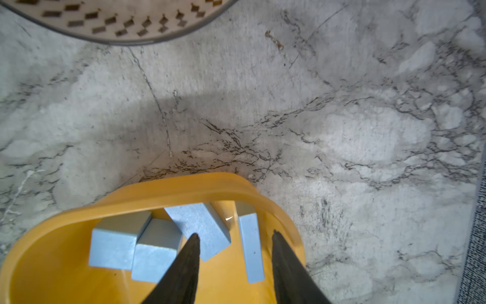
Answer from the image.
gripper tip distance to the yellow tray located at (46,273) = 119 mm
fingertip-to-blue block located at (195,217) distance = 57 mm
